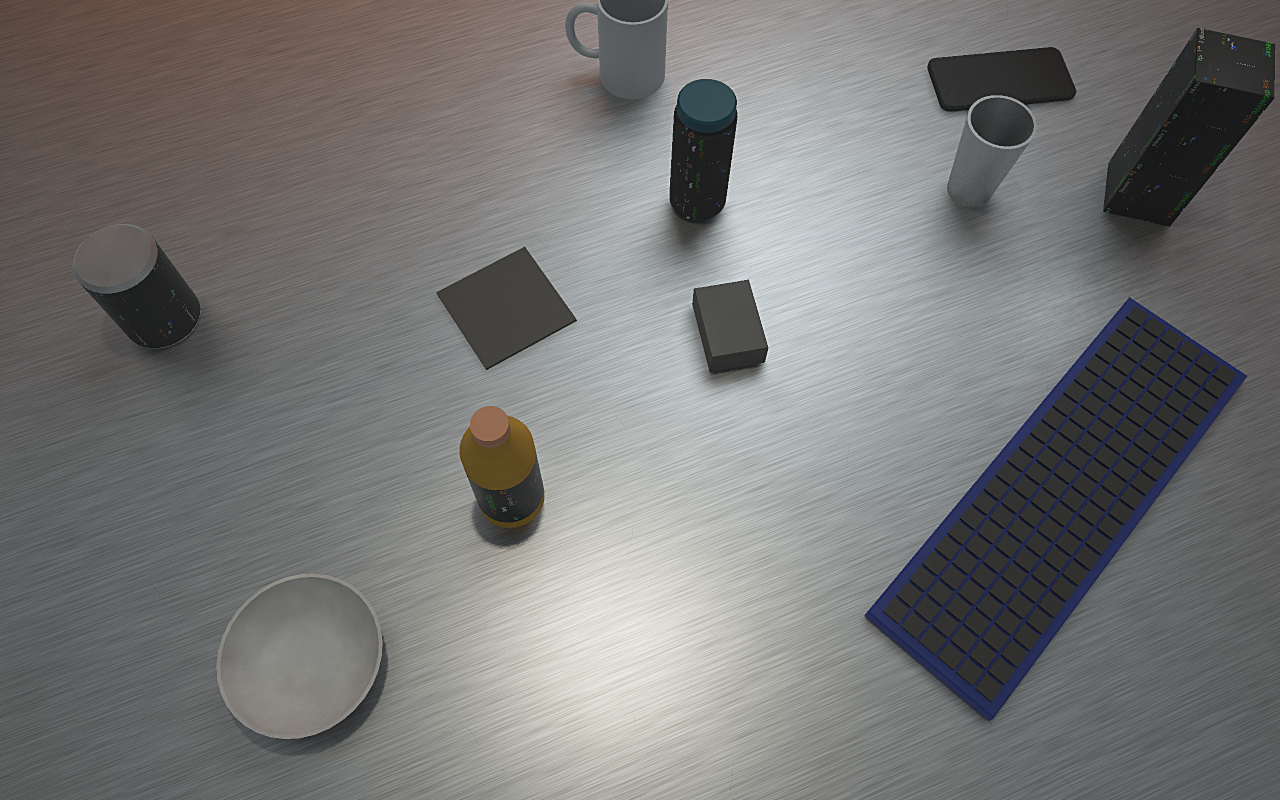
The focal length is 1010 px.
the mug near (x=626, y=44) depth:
105.6cm
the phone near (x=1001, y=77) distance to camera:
113.7cm
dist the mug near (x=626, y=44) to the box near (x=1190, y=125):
55.2cm
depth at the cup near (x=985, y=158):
98.8cm
